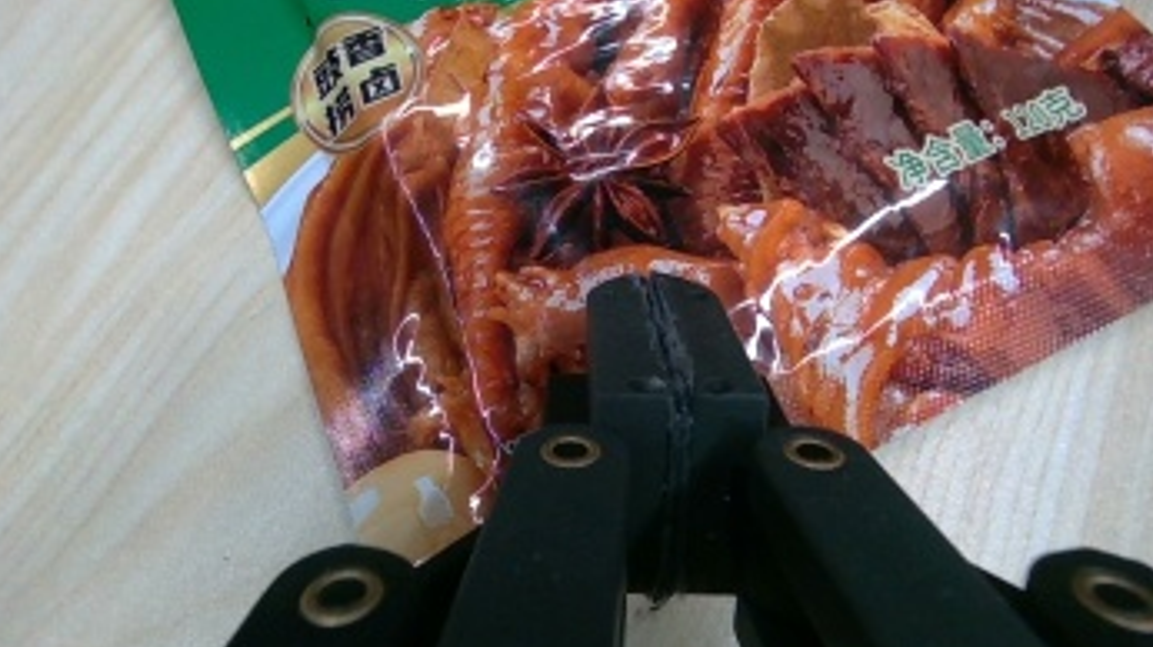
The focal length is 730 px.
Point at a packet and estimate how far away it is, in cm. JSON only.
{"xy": [821, 105], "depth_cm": 12.2}
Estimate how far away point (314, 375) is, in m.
0.110
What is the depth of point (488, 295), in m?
0.109
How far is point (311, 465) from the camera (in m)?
0.109
